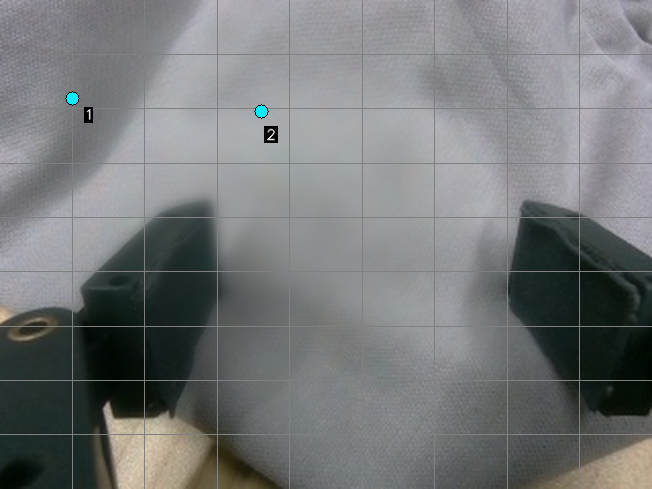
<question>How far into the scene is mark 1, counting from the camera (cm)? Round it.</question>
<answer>16</answer>
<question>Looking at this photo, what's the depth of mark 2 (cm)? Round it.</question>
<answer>16</answer>
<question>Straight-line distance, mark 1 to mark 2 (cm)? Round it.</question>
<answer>7</answer>
